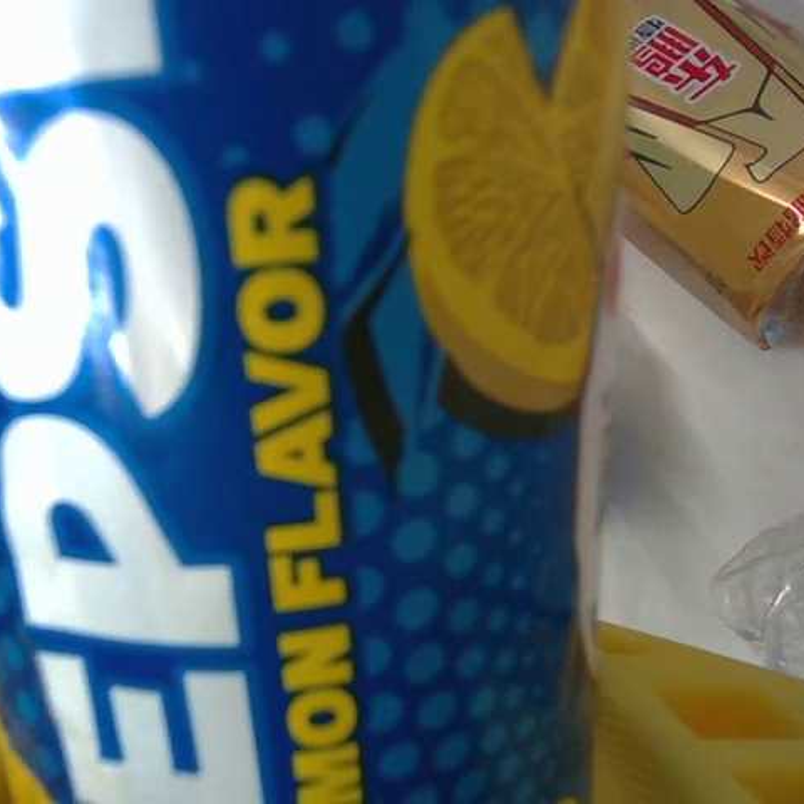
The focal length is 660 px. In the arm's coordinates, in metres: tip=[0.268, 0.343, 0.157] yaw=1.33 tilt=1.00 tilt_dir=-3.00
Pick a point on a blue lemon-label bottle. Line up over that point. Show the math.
Blue lemon-label bottle: pixel (242, 272)
Where the gripper would land: (336, 637)
Error right in the picture ≈ 0.027 m (as if seen from straight overhead; perspective puts the point's pixel left of the landing spot)
Error up in the picture ≈ 0.017 m
Picture right, in the arm's axes = (cos(yaw), sin(yaw)) = (cos(1.33), sin(1.33)) = (0.238, 0.971)
Picture up, in the arm's axes = (-sin(yaw), cos(yaw)) = (-0.971, 0.238)
Move = error right × picture right + error up × picture up = 0.027 × (0.238, 0.971) + 0.017 × (-0.971, 0.238) = (-0.010, 0.030) m
New position = tip + move = (0.268, 0.343) + (-0.010, 0.030) = (0.258, 0.373) m
Distance to move = √((-0.010)² + 0.030²) = 0.032 m
Lined up already (within 0.02 m)? 0.032 ≥ 0.02, so no
